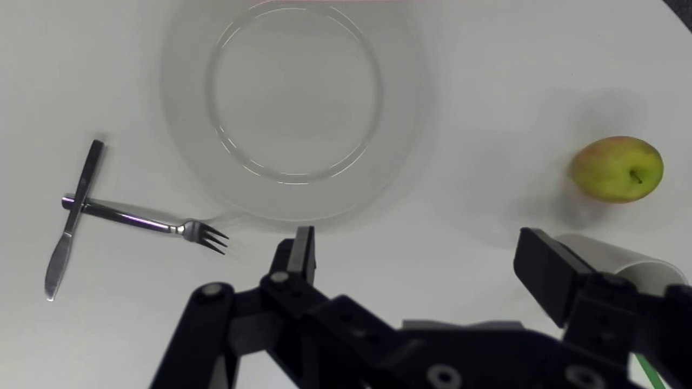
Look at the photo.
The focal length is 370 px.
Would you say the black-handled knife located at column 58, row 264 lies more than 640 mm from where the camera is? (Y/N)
N
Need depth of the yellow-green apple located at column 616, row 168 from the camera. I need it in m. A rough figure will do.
0.35 m.
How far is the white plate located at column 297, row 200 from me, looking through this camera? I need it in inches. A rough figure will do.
I'd estimate 16 in.
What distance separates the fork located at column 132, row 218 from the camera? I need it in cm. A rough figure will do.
Around 41 cm.
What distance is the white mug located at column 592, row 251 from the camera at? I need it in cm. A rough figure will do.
The camera is 38 cm from the white mug located at column 592, row 251.
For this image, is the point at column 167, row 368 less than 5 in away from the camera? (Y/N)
Y
